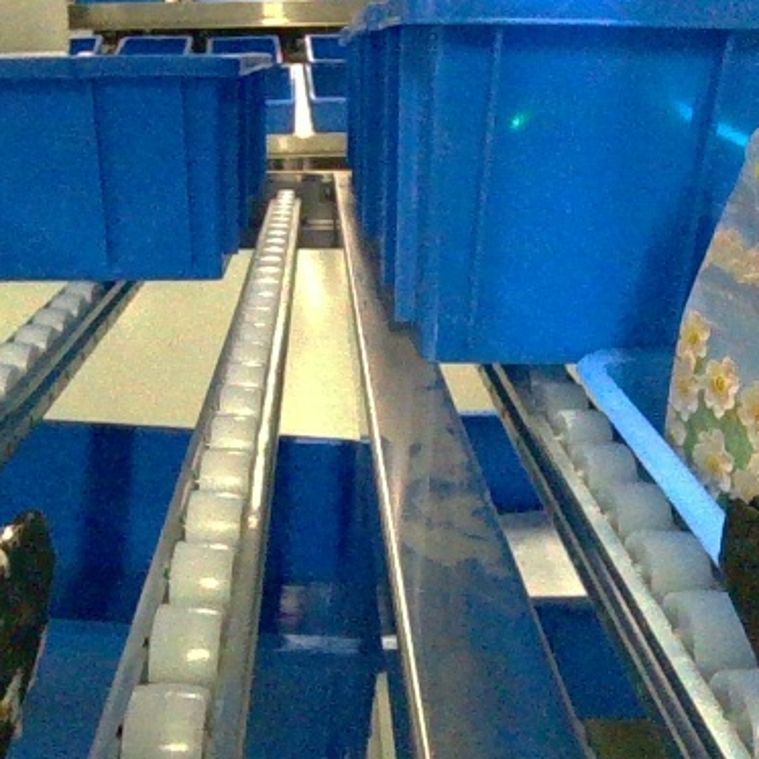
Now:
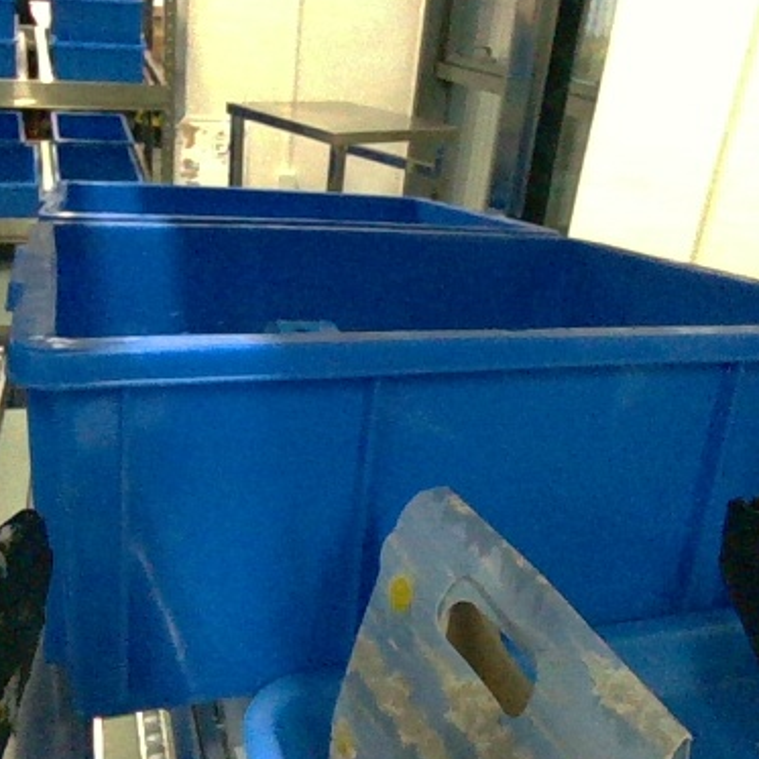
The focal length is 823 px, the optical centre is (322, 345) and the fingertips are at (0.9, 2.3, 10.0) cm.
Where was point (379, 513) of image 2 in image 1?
[717, 180]
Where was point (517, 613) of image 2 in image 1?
out of view
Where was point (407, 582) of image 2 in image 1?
out of view
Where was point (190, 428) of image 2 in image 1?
[553, 78]
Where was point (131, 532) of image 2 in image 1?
[491, 185]
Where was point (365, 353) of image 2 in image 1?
[722, 5]
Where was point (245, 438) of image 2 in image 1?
[599, 94]
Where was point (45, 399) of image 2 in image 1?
[422, 48]
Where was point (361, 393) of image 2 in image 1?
[710, 57]
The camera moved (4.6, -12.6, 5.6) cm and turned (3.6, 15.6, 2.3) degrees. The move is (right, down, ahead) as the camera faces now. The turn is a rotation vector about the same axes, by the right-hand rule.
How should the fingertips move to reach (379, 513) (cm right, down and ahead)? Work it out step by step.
Match in image 1: (717, 180)
Lens distortion: small
Without the rotation = (717, 180) rotated by (-3.6, -15.6, -2.3) degrees = (460, 235)
Parallax in y = 235 − 513 = -278 px
Pixels from centre = 235 − 345 = -110 px
Depth = (focal length × move down − pixels from centre × move ahead) / parallax = (823 × (-12.6) − (-110) × 5.6) / (-278) = (-10369.8 − (-616)) / (-278) = -9753.8 / (-278) = 35.1 cm
Right of the camera = (x − centre x) × depth / focal length = (379 − 322) × 35.1 / 823 = 2.4 cm
Down from the camera = (y − centre y) × depth / focal length = (513 − 345) × 35.1 / 823 = 7.2 cm
Offset = (right, down, depth) − fingertips = (2.4, 7.2, 35.1) − (0.9, 2.3, 10.0) = (1.5, 4.9, 25.1) cm
Would the fingertips close on that exact spot? no
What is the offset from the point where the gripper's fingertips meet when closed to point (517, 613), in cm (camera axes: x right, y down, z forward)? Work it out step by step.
Match in image 1: out of view, so can't triangulate
Depth by eye ≈ 22.1 cm
Right of the camera = (x − centre x) × depth / focal length = (517 − 322) × 22.1 / 823 = 5.2 cm
Down from the camera = (y − centre y) × depth / focal length = (613 − 345) × 22.1 / 823 = 7.2 cm
Offset = (right, down, depth) − fingertips = (5.2, 7.2, 22.1) − (0.9, 2.3, 10.0) = (4.3, 4.9, 12.1) cm
Would the fingertips close on that exact spot? no
